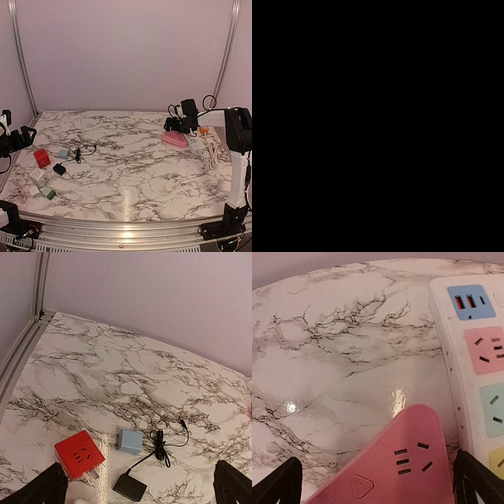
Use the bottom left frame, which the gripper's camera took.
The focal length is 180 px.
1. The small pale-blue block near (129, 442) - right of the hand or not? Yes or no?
no
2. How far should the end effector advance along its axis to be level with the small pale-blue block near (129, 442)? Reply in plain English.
The forward distance from the fingertips along the approach axis to the small pale-blue block near (129, 442) is 18.3 cm.
